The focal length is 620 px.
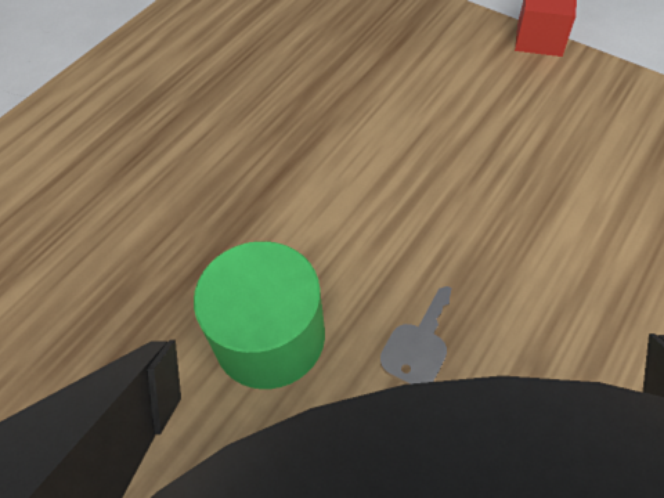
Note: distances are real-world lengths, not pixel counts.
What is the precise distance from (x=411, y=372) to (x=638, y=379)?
0.305 ft

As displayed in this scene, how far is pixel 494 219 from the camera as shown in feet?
0.970

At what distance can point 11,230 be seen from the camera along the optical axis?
0.304m

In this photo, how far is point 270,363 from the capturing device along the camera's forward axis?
232 millimetres

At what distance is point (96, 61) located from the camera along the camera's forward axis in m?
0.369

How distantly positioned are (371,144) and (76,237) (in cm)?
15.3

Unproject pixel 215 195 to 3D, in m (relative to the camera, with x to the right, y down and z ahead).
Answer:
(-0.058, -0.027, 0.311)

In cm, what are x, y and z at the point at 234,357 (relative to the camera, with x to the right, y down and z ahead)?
(-3.6, 4.0, 22.9)

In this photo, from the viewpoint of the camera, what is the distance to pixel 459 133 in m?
0.327

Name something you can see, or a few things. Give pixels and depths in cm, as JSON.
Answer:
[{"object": "cylinder", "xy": [262, 313], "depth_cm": 23.0}, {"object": "key", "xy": [417, 346], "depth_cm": 25.9}, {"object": "block", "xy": [545, 26], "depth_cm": 34.2}]

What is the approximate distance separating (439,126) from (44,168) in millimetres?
208

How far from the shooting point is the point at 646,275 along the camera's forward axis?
10.84 inches

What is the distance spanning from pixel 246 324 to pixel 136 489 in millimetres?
77

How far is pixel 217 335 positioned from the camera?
0.225m

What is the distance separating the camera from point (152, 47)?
0.374 meters
